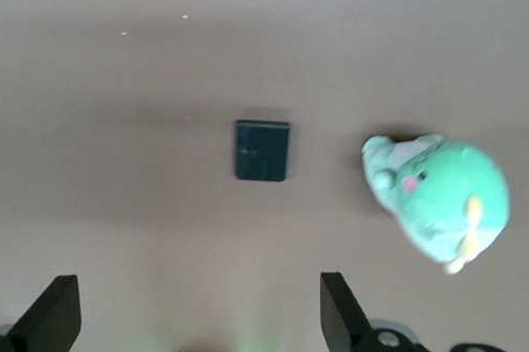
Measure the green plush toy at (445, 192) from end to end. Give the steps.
Actual span ~ 14.4 cm
Endpoints: (404, 142), (488, 245)
Apparent span = sqrt((488 - 404)**2 + (245 - 142)**2) = 133 px
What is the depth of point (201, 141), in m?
0.571
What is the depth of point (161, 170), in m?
0.591
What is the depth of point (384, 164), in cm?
48.3
